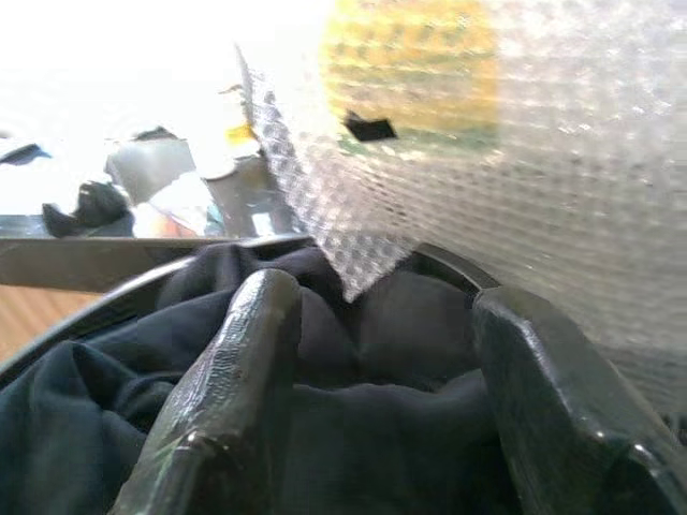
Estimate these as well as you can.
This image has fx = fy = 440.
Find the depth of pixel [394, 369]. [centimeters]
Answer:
20.8cm.
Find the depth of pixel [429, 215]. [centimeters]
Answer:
21.2cm.
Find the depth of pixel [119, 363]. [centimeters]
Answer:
17.3cm.
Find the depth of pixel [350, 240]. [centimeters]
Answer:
23.2cm.
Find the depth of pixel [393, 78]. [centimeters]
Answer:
17.3cm.
